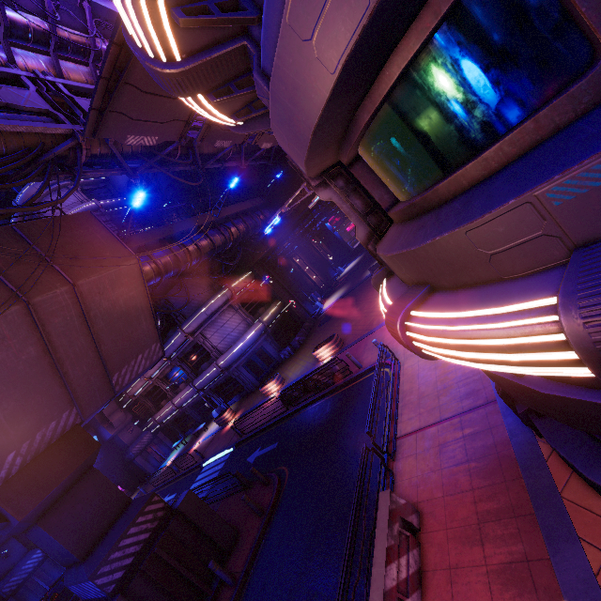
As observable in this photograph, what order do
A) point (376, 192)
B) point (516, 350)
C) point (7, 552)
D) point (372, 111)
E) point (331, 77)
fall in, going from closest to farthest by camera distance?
point (516, 350) → point (331, 77) → point (372, 111) → point (376, 192) → point (7, 552)

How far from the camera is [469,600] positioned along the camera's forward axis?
5125 millimetres

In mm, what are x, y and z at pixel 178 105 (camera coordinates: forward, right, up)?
(10078, -4078, 6535)

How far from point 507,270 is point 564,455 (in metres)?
4.59

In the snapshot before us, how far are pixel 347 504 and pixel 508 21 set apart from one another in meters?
10.8

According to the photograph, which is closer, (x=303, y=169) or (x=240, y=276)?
(x=303, y=169)

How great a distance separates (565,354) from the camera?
82.1 inches

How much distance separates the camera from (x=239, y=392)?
102 feet

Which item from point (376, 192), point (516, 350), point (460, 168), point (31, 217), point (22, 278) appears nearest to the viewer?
point (516, 350)

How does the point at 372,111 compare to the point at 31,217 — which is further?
the point at 31,217

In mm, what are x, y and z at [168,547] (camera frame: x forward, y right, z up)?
(10297, -4521, -8479)

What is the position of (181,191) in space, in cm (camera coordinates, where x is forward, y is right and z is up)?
(3003, -1187, 1093)

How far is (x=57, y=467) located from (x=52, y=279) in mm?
6207

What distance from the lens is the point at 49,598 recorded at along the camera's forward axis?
20.3 meters

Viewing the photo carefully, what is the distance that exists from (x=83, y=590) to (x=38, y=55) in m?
18.3

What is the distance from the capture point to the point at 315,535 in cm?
914

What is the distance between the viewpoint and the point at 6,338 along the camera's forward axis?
8602 millimetres

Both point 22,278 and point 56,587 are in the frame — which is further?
point 56,587

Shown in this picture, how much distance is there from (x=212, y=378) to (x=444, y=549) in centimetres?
2672

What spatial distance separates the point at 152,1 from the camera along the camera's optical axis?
272 centimetres

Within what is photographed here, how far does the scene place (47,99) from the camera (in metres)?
9.62

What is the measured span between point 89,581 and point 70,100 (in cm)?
1590

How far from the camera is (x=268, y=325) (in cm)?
3022
